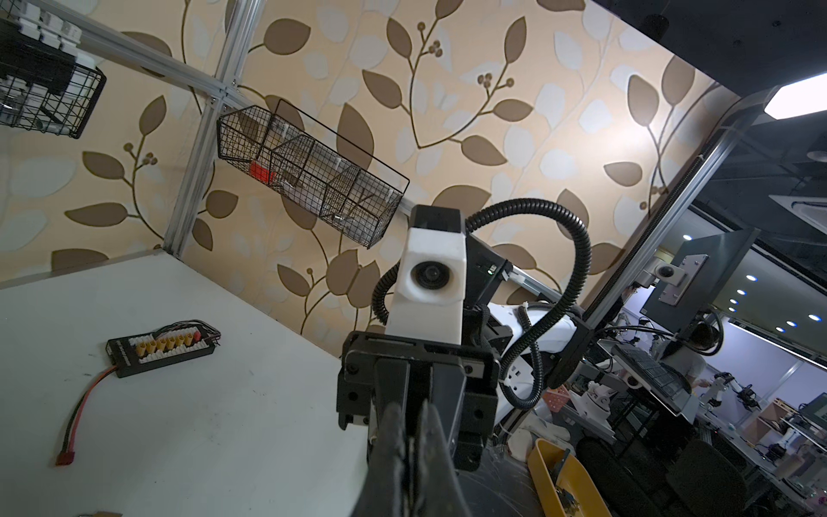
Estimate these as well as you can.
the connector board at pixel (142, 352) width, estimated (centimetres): 5
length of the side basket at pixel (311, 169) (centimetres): 47
